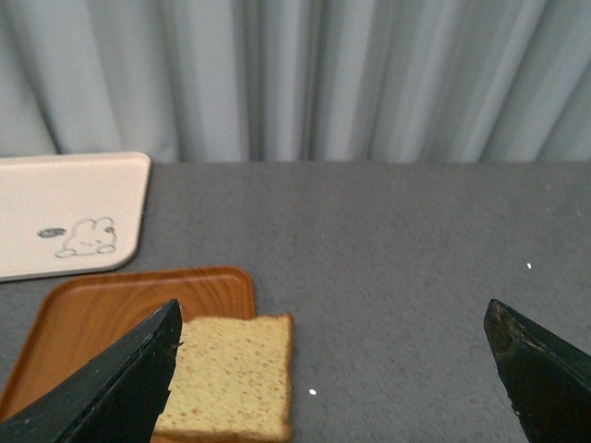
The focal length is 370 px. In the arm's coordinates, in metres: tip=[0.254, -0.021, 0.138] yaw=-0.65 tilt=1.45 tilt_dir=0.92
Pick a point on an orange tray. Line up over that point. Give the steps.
Orange tray: at (93, 309)
Where the gripper would land: below the image
Error right in the image ≈ -0.216 m
Error up in the image ≈ 0.190 m
Image right, in the arm's axes = (cos(yaw), sin(yaw)) = (cos(-0.65), sin(-0.65)) = (0.796, -0.605)
Image up, in the arm's axes = (-sin(yaw), cos(yaw)) = (0.605, 0.796)
Move = error right × image right + error up × image up = -0.216 × (0.796, -0.605) + 0.190 × (0.605, 0.796) = (-0.057, 0.282) m
New position = tip + move = (0.254, -0.021) + (-0.057, 0.282) = (0.197, 0.261) m
Length of the move = √((-0.057)² + 0.282²) = 0.288 m
Lined up before moving (within 0.02 m)? 0.288 ≥ 0.02, so no
